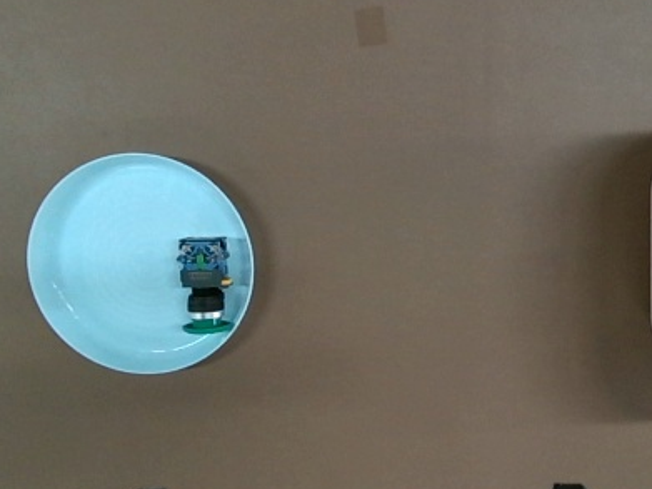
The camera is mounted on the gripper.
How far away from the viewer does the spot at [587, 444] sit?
The camera is 0.56 m from the spot at [587, 444].
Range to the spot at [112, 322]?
Around 0.57 m.
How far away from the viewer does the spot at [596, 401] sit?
Roughly 0.55 m from the viewpoint.
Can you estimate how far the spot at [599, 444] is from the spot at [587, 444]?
Best guess: 0.01 m.
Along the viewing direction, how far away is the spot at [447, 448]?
0.57 m.
